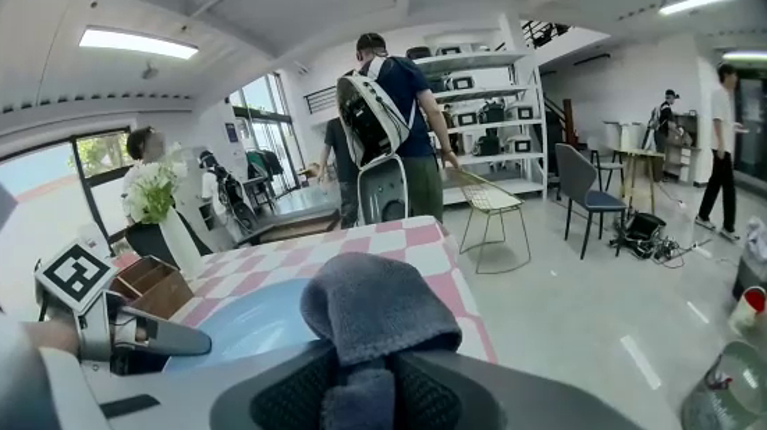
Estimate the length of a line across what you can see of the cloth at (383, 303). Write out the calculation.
Real size: about 6.7 cm
Edge pixels: (304, 319), (436, 294)
Apparent size = sqrt((436 - 304)^2 + (319 - 294)^2) = 134 px
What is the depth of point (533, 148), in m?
2.132
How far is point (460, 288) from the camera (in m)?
0.241
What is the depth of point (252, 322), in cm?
23.5
